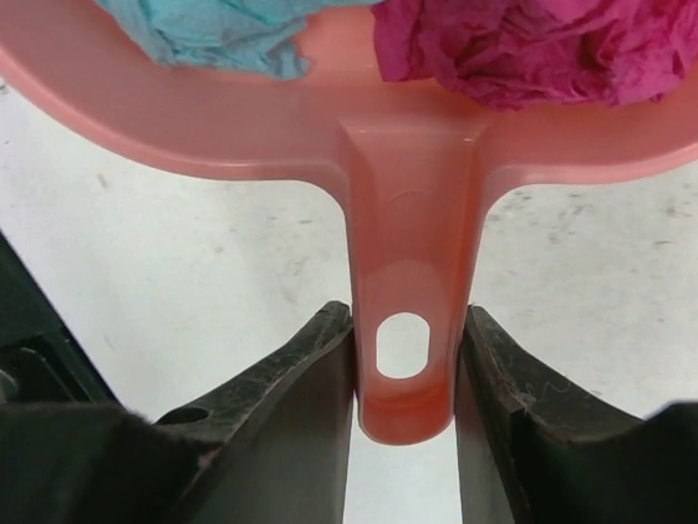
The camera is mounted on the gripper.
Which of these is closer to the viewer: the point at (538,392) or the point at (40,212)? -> point at (538,392)
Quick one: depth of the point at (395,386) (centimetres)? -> 12.7
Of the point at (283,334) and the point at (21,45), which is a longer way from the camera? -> point at (283,334)
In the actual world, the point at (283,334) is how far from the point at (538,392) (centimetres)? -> 23.0
